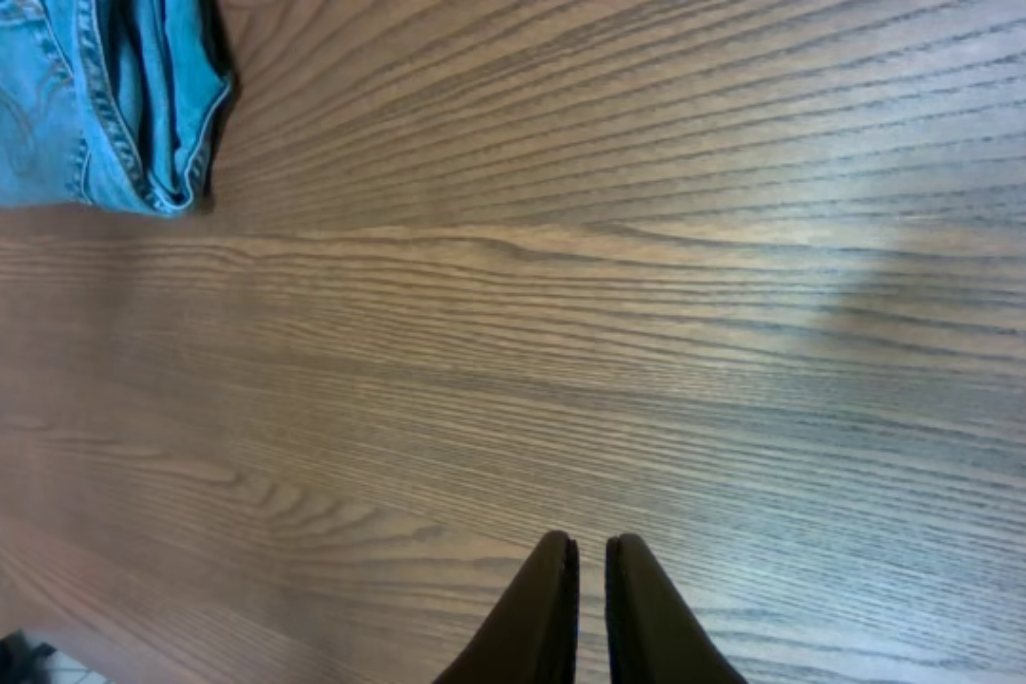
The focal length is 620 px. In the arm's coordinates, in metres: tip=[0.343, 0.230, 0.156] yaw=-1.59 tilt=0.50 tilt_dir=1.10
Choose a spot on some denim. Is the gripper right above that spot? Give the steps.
Denim: pixel (107, 82)
Where the gripper would land: (777, 347)
Error right in the image ≈ -0.378 m
Error up in the image ≈ 0.121 m
Image right, in the arm's axes = (cos(yaw), sin(yaw)) = (cos(-1.59), sin(-1.59)) = (-0.019, -1.000)
Image up, in the arm's axes = (-sin(yaw), cos(yaw)) = (1.000, -0.019)
Move = error right * image right + error up * image up = -0.378 * (-0.019, -1.000) + 0.121 * (1.000, -0.019) = (0.128, 0.376) m
Target = tip + move = (0.343, 0.230) + (0.128, 0.376) = (0.471, 0.606) m
Length of the move = sqrt(0.128^2 + 0.376^2) = 0.397 m
Lined up (within 0.02 m)? 0.397 >= 0.02, so no
